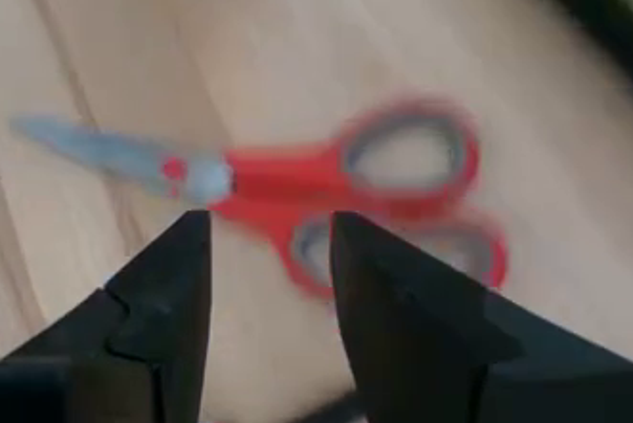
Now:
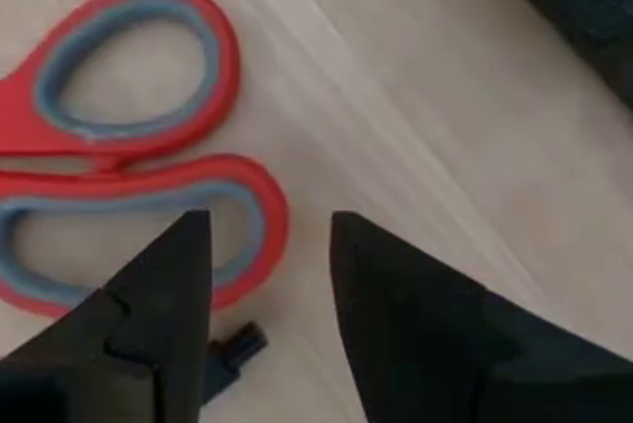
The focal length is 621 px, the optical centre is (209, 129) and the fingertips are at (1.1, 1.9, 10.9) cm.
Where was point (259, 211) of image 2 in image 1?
[491, 252]
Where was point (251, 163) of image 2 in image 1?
[483, 224]
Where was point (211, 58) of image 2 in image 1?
[458, 152]
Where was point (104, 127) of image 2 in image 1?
[384, 183]
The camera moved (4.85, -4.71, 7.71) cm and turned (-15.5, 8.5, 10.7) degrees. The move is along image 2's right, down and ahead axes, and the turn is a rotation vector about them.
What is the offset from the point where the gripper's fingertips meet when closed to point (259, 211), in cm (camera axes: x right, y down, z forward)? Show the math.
Match in image 1: (491, 252)
Lens distortion: small
Corrected for the turn = (491, 252) rotated by (15.5, -8.5, -10.7) degrees = (386, 38)
Shift in y = 38 - 211 = -173 px
Pixels from centre = 38 - 129 = -91 px
Depth = (focal length * move down - pixels from centre * move ahead) / shift = (621 * (-4.71) - (-91) * 7.71) / (-173) = (-2924.91 - (-701.61)) / (-173) = -2223.3 / (-173) = 12.9 cm
Right of the camera = (x - centre x) * depth / focal length = (259 - 209) * 12.9 / 621 = 1.0 cm
Down from the camera = (y - centre y) * depth / focal length = (211 - 129) * 12.9 / 621 = 1.7 cm
From the fingertips = (right, down, depth) - fingertips = (1.0, 1.7, 12.9) - (1.1, 1.9, 10.9) = (-0.1, -0.2, 2.0) cm
If I closed now, would that point be between the fingertips? no
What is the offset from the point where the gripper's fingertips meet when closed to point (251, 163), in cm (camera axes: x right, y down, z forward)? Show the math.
Match in image 1: (483, 224)
Lens distortion: small
Corrected for the turn = (483, 224) rotated by (15.5, -8.5, -10.7) degrees = (377, 13)
Shift in y = 13 - 163 = -150 px
Pixels from centre = 13 - 129 = -116 px
Depth = (focal length * move down - pixels from centre * move ahead) / shift = (621 * (-4.71) - (-116) * 7.71) / (-150) = (-2924.91 - (-894.36)) / (-150) = -2030.55 / (-150) = 13.5 cm
Right of the camera = (x - centre x) * depth / focal length = (251 - 209) * 13.5 / 621 = 0.9 cm
Down from the camera = (y - centre y) * depth / focal length = (163 - 129) * 13.5 / 621 = 0.7 cm
From the fingertips = (right, down, depth) - fingertips = (0.9, 0.7, 13.5) - (1.1, 1.9, 10.9) = (-0.2, -1.2, 2.6) cm
If I closed now, would that point be between the fingertips? no
